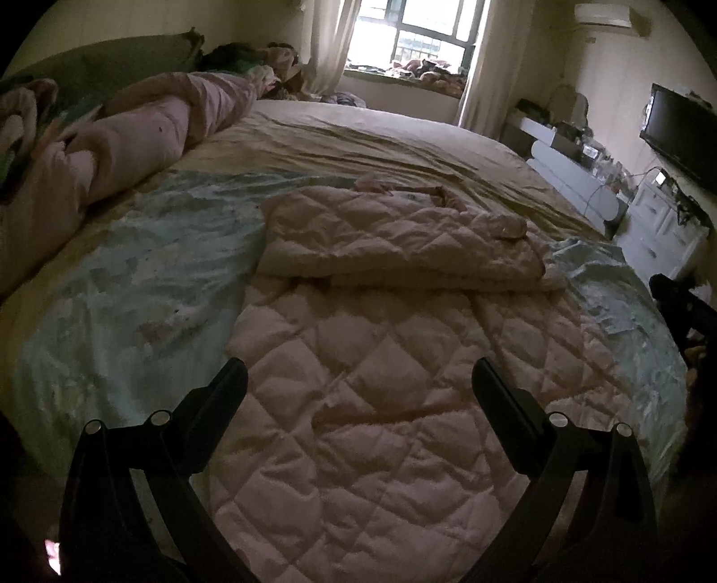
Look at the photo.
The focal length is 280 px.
Question: Tell me by how much pixel column 152, row 183 is farther from the camera than pixel column 276, row 349. I need it in inches.
Answer: 11.2

Question: Say the depth of pixel column 317, row 120. I need it in inches.
Answer: 41.8

Question: depth from camera for pixel column 322, row 79
I need it in inches.
Answer: 76.9

Question: Please report the distance between the lens and pixel column 368, row 91. I need it in inches.
Answer: 86.9

Question: Is pixel column 216, row 143 set back farther from the camera than pixel column 390, row 284? Answer yes or no.
Answer: yes

Question: What is the direct line distance between pixel column 368, row 91 and pixel column 390, row 284 in inches?
Answer: 104.8

Question: Estimate the real-world distance between pixel column 216, row 143 and pixel column 152, row 183. I need it in inches.
Answer: 12.1

